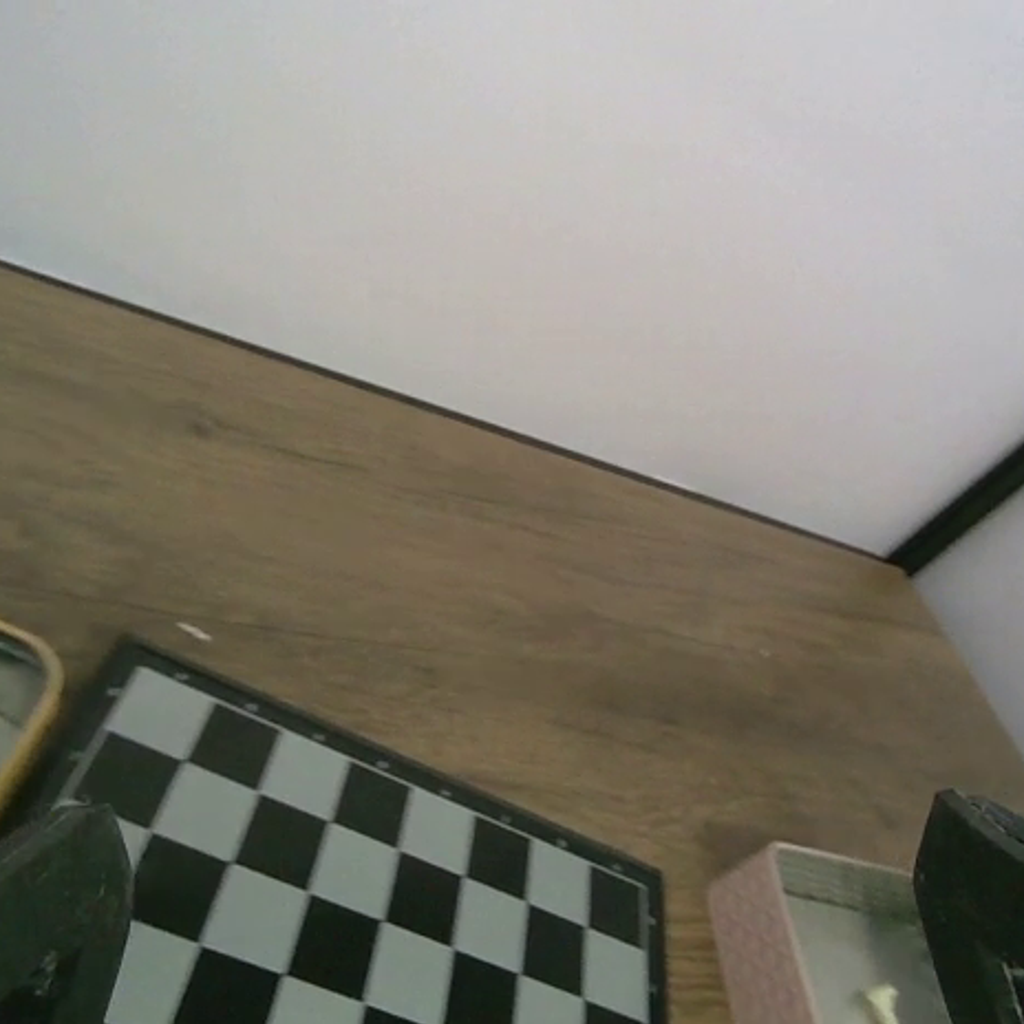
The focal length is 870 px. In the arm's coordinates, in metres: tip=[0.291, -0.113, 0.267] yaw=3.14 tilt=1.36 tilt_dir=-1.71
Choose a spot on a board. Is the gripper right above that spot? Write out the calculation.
Board: at (340, 903)
Going straight down, the gripper lands: below the picture
Offset right in the picture ≈ 0.061 m
Offset up in the picture ≈ 0.116 m
Picture right, in the arm's axes = (cos(yaw), sin(yaw)) = (cos(3.14), sin(3.14)) = (-1.000, 0.002)
Picture up, in the arm's axes = (-sin(yaw), cos(yaw)) = (-0.002, -1.000)
Move = offset right * picture right + offset up * picture up = 0.061 * (-1.000, 0.002) + 0.116 * (-0.002, -1.000) = (-0.061, -0.116) m
Goal = tip + move = (0.291, -0.113) + (-0.061, -0.116) = (0.230, -0.229) m
Distance to move = sqrt((-0.061)^2 + (-0.116)^2) = 0.131 m
Lined up (within 0.02 m)? 0.131 >= 0.02, so no
